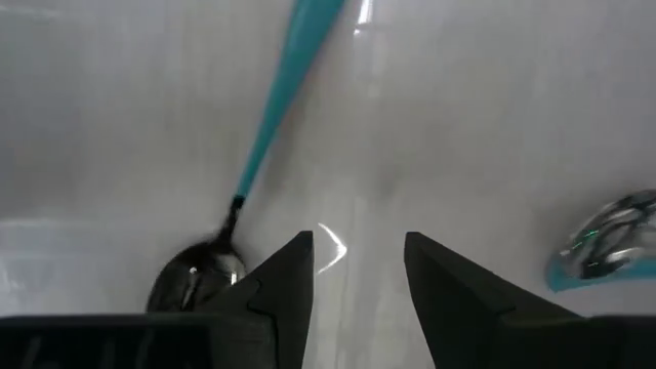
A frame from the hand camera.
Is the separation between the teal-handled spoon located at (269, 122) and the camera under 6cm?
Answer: no
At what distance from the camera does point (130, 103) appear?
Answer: 11.1cm
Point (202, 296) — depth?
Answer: 12.8cm
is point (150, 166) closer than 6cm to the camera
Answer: no
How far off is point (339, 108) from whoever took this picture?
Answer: 11.9cm
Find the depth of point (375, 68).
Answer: 11.4cm
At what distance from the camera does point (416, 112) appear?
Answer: 12.2cm
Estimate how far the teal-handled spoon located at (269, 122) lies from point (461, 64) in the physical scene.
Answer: 7.1cm
